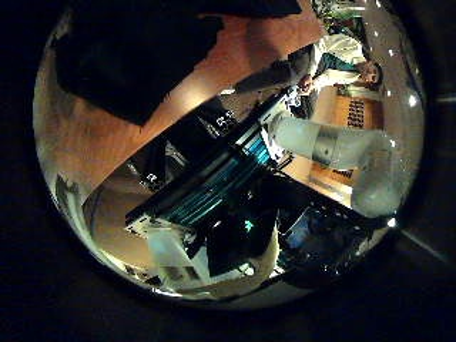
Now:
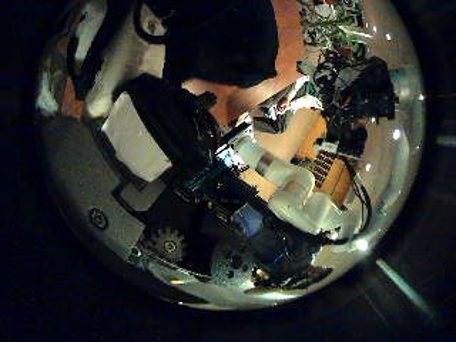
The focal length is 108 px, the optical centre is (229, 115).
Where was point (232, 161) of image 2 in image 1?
[268, 154]
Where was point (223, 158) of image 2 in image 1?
[253, 151]
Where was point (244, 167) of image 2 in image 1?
[285, 160]
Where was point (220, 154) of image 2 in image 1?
[248, 144]
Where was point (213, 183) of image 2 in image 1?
[242, 192]
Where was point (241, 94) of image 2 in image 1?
[267, 28]
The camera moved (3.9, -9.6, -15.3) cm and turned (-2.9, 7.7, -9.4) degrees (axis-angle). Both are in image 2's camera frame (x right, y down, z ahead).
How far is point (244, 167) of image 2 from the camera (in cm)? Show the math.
In image 1: (285, 160)
Lens distortion: too large to triangulate
Depth: about 52.4 cm
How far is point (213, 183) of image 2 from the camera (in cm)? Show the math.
In image 1: (242, 192)
Lens distortion: too large to triangulate
Depth: about 44.3 cm
